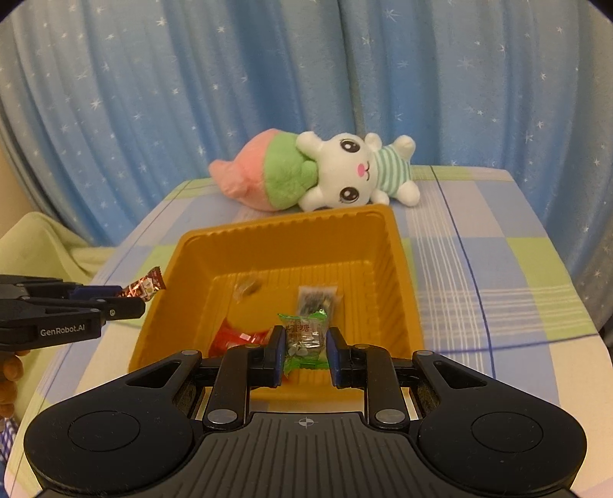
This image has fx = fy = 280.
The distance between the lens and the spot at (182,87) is 21.8 in.
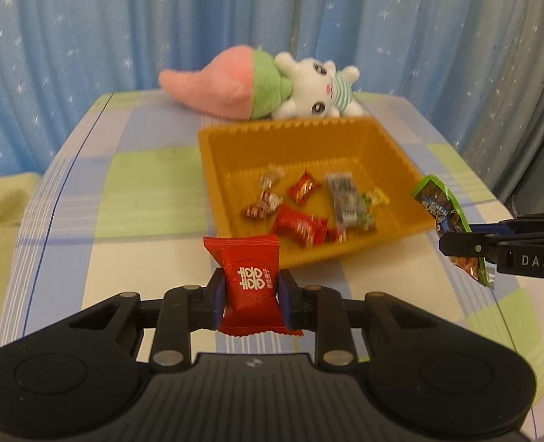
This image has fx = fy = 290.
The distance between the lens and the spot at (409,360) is 2.3 in.
